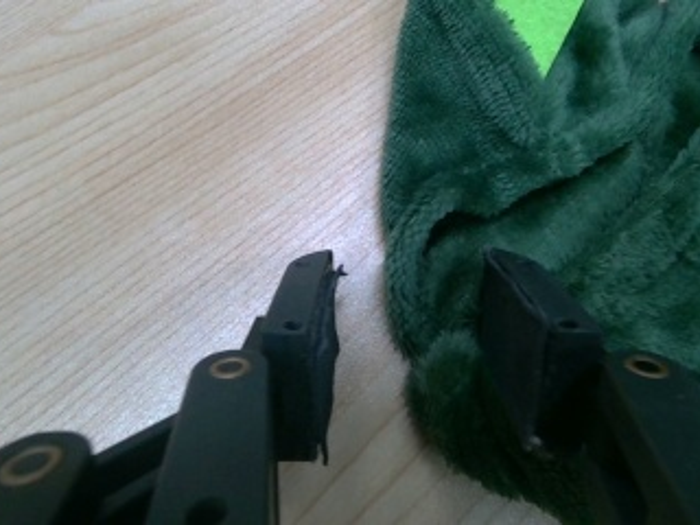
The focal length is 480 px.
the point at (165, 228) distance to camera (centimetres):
12
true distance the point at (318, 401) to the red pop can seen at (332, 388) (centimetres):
Red pop can not found
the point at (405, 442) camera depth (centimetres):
11
